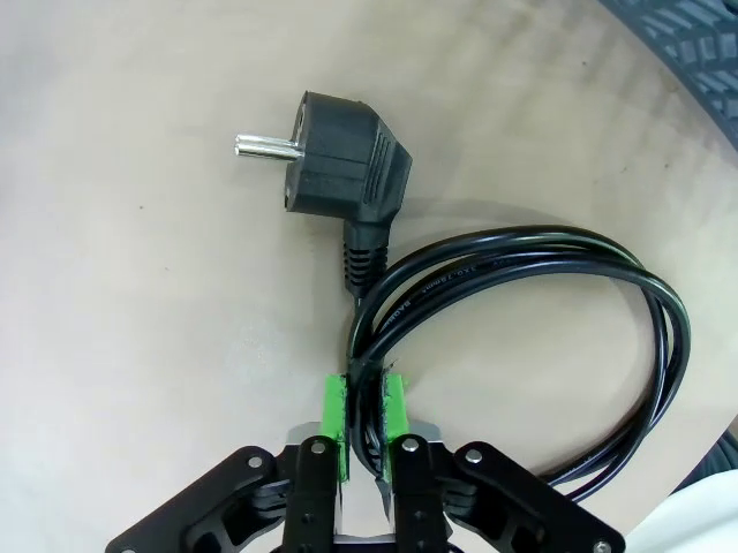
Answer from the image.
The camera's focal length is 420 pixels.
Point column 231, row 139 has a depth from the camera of 141mm.
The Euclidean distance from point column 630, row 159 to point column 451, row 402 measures 129mm.
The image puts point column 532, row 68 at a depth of 132mm.
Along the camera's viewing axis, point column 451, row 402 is 175mm out.
